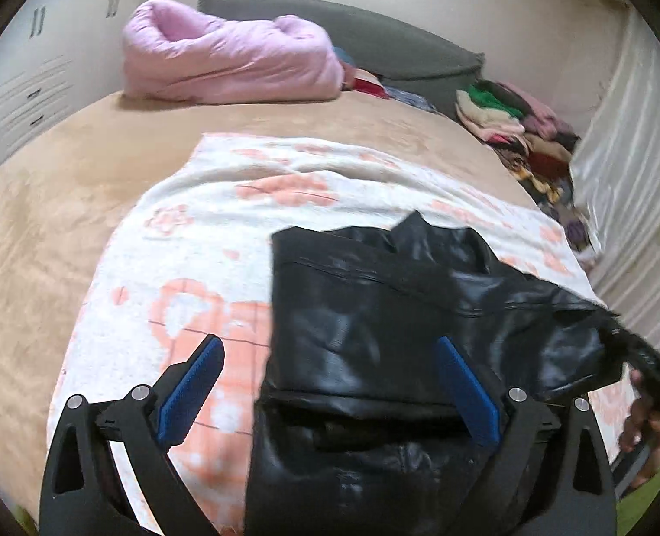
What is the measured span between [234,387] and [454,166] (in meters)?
0.840

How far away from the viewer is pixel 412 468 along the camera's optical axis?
0.163 meters

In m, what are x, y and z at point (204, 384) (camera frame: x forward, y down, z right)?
(0.088, 0.045, -0.048)

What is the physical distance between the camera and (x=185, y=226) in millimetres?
293

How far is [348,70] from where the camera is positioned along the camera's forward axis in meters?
1.110

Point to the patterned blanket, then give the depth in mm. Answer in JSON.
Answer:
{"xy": [208, 259], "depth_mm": 271}

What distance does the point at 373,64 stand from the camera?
1446mm

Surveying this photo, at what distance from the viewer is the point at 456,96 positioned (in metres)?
1.530

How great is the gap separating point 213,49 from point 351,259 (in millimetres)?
765

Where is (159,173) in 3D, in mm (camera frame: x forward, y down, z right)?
(367, -160, -290)

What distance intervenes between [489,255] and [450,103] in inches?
71.63

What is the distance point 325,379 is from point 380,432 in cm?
6.3

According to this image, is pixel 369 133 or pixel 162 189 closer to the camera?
pixel 162 189

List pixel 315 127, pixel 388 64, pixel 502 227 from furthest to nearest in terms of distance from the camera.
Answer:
pixel 388 64
pixel 315 127
pixel 502 227

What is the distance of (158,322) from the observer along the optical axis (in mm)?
207

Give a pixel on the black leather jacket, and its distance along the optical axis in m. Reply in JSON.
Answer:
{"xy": [371, 336], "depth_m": 0.217}

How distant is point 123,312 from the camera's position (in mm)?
201

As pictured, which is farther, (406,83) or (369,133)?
(406,83)

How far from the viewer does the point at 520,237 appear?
506 millimetres
